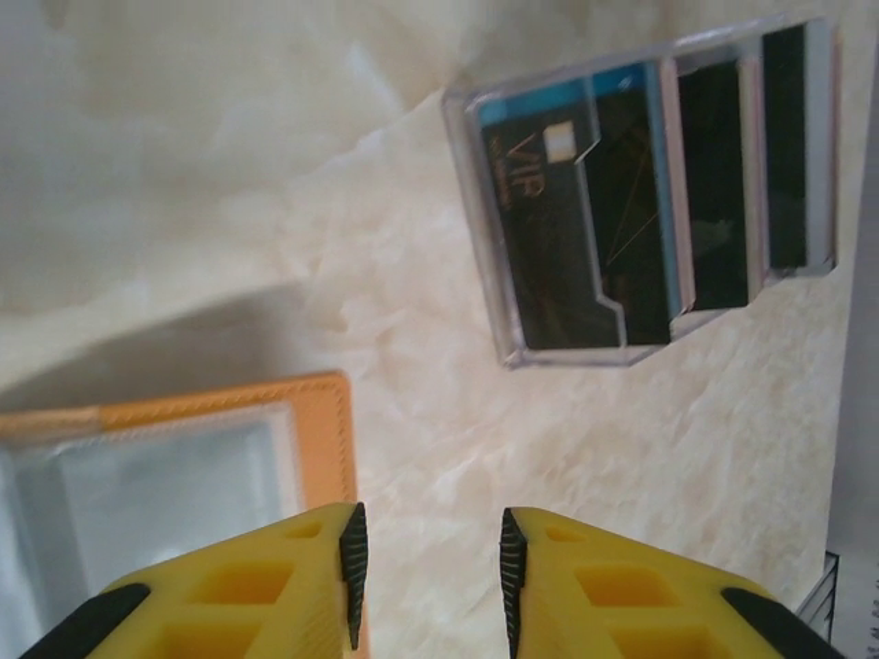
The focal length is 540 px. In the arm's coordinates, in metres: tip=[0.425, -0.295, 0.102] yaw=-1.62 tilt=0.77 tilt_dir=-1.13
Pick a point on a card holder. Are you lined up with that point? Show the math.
Card holder: at (324, 446)
Going straight down, the gripper lands at: (290, 447)
Error right in the picture: about 0.010 m
Error up in the picture: about -0.002 m
Picture right, in the arm's axes = (cos(yaw), sin(yaw)) = (cos(-1.62), sin(-1.62)) = (-0.049, -0.999)
Picture up, in the arm's axes = (-sin(yaw), cos(yaw)) = (0.999, -0.049)
Move = error right * picture right + error up * picture up = 0.010 * (-0.049, -0.999) + (-0.002) * (0.999, -0.049) = (-0.002, -0.010) m
Target = tip + move = (0.425, -0.295) + (-0.002, -0.010) = (0.423, -0.305) m
Length of the move = sqrt((-0.002)^2 + (-0.010)^2) = 0.010 m
Lined up (within 0.02 m)? 0.010 < 0.02, so yes
